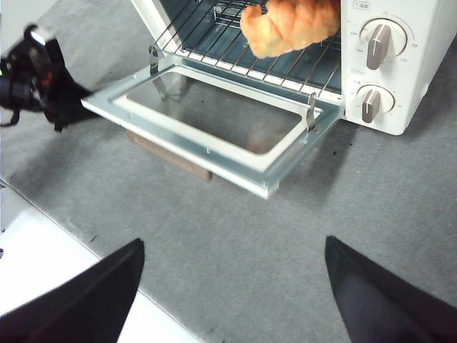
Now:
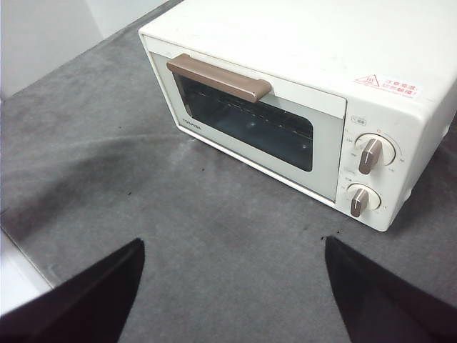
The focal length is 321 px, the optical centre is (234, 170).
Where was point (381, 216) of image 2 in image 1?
[396, 117]
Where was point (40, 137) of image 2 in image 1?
hidden
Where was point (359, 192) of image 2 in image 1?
[370, 94]
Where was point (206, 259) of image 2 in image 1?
[217, 190]
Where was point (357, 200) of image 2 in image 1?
[368, 103]
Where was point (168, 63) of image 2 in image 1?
out of view
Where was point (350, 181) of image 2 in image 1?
[359, 84]
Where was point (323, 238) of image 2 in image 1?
[335, 153]
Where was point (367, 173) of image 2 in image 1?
[376, 67]
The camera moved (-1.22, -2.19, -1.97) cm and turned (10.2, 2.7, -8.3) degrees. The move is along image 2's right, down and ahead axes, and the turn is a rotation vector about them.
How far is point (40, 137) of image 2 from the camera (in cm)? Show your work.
Match in image 1: hidden, so can't triangulate
Depth ≈ 64.3 cm
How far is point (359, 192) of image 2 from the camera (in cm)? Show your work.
Match in image 1: (370, 94)
Lens distortion: small
With the camera's turn undone = (370, 94) rotated by (-10.2, -2.7, 8.3) degrees = (355, 172)
Parallax in y = 172 - 192 = -20 px
Pixels from centre = 172 - 170 = 2 px
Depth = (focal length * move down - pixels from centre * move ahead) / parallax = (321 * (-2.19) - 2 * (-1.97)) / (-20) = (-702.99 - (-3.94)) / (-20) = -699.05 / (-20) = 35.0 cm
